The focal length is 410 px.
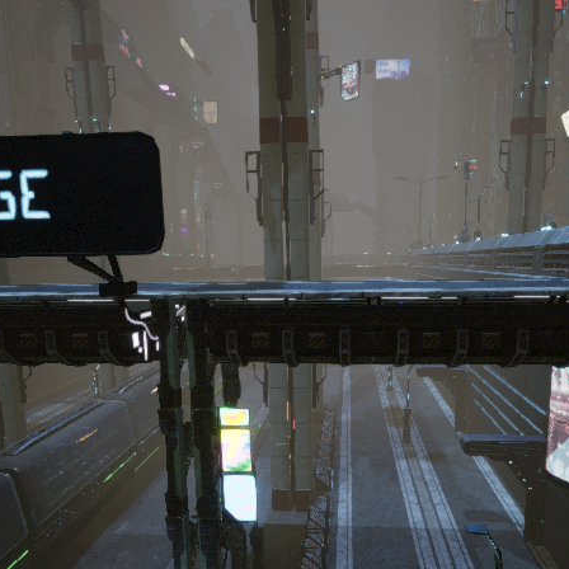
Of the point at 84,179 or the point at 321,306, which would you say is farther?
the point at 321,306

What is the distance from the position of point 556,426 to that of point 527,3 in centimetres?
2737

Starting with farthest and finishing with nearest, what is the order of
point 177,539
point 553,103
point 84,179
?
point 553,103 → point 177,539 → point 84,179

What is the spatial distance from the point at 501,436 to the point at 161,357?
14.9m

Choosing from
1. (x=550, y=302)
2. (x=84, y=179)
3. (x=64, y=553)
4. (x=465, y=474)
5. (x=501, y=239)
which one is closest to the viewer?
(x=84, y=179)

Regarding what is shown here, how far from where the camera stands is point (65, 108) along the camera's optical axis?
2584 inches

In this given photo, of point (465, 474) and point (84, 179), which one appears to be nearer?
point (84, 179)

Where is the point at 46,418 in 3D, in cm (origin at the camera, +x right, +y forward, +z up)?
(-1975, 3530, -1140)

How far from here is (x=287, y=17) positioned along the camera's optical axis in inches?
716

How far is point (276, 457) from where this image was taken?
20.1m

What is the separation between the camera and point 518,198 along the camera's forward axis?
90.1 feet

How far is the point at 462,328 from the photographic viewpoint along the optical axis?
8949 millimetres

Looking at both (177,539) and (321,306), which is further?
(177,539)

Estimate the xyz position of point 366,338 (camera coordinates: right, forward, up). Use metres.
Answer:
(1.94, 9.28, -1.29)

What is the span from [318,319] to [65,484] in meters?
17.7

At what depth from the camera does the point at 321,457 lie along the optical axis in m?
24.4

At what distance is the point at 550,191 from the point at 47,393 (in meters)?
64.5

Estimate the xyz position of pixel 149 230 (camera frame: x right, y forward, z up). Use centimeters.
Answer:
(-230, 739, 90)

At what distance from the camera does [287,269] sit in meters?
19.9

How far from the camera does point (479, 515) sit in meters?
18.7

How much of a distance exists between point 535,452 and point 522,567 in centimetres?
467

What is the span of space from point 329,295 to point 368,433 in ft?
78.2

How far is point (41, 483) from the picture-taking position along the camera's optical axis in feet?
58.9
